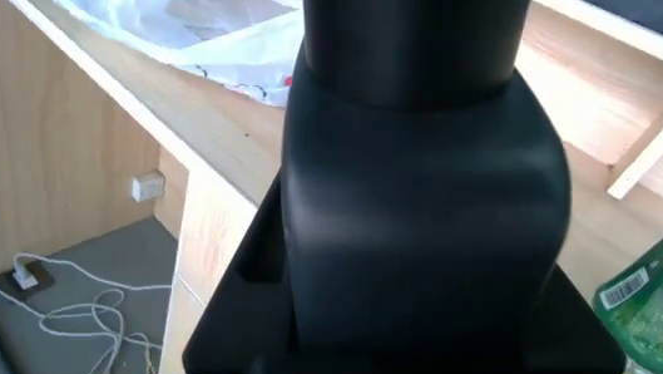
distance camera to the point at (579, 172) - 21 in
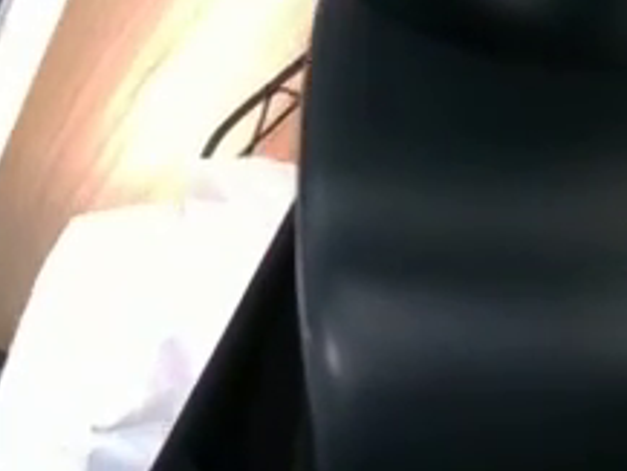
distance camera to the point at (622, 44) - 2 in
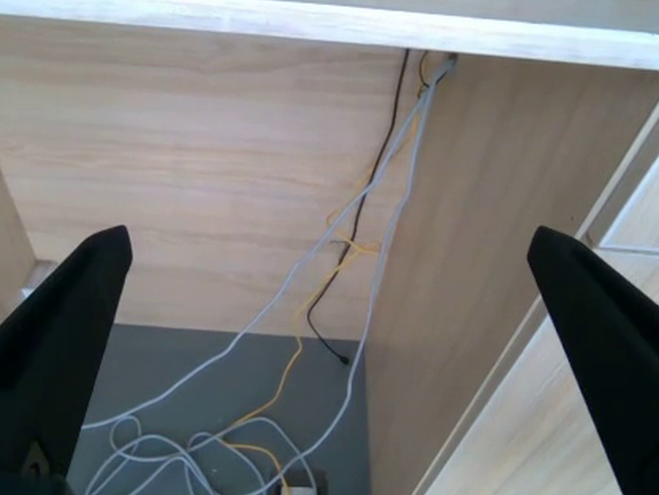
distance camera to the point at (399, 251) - 39 in
